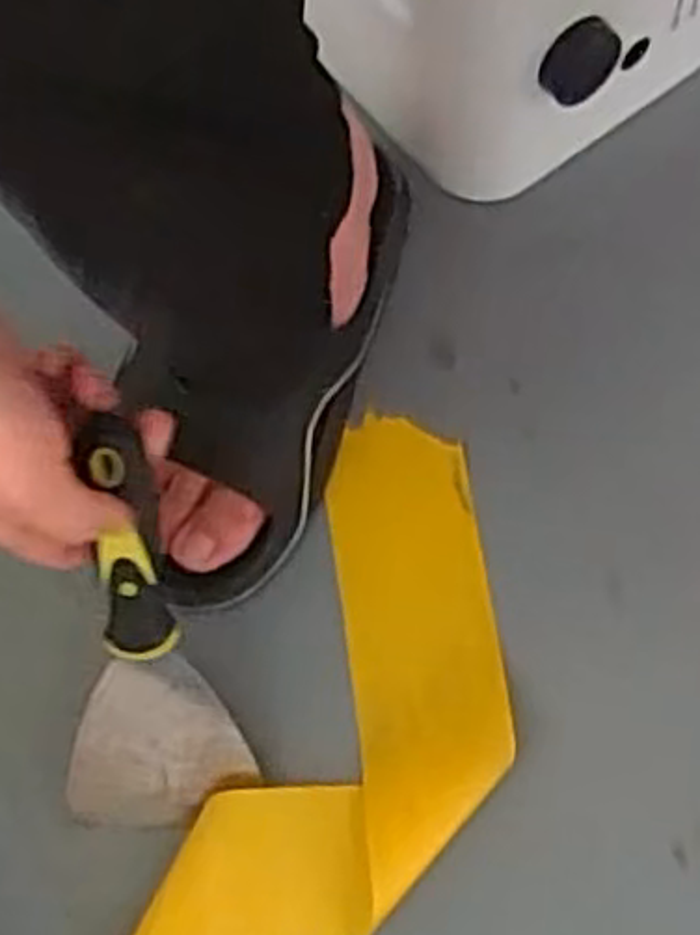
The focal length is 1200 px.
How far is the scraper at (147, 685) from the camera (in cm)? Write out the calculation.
Endpoints: (123, 414), (115, 828)
Real size ≈ 18.9 cm
Size in the image = √((123 − 115)² + (828 − 414)²) = 414 px
Distance from the camera = focal length × real size / size in the image = 1200 × 18.9 / 414 = 54.8 cm
